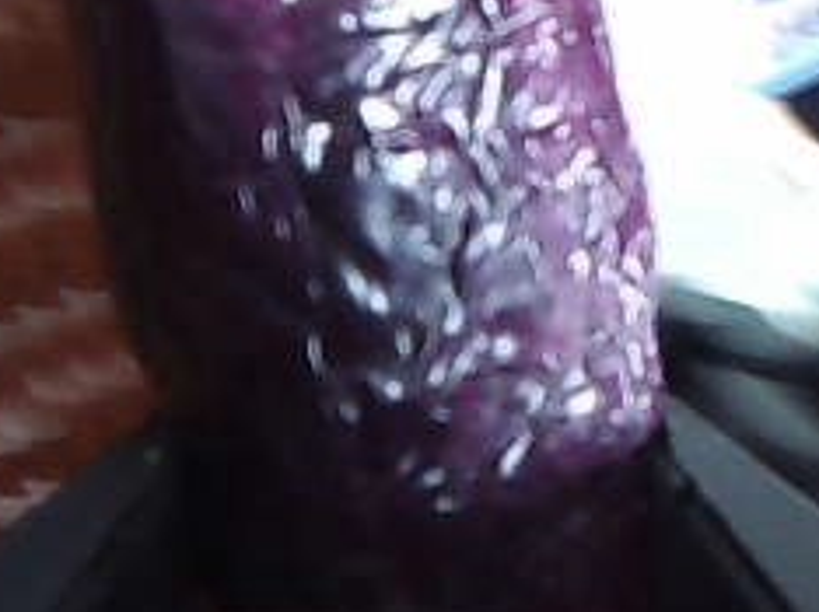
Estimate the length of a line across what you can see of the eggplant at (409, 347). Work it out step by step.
Physical size ≈ 3.8 cm
Edge pixels: (154, 384), (656, 312)
Size in pixels = √((656 − 154)² + (384 − 312)²) = 507 px
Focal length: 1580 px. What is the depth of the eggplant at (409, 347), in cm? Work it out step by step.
Depth = focal length × physical size / size in pixels = 1580 × 3.8 / 507 = 11.8 cm
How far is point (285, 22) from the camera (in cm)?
10.9
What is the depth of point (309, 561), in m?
0.114
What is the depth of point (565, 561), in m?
0.116
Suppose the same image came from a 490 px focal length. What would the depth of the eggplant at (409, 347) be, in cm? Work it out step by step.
Depth = focal length × physical size / size in pixels = 490 × 3.8 / 507 = 3.7 cm
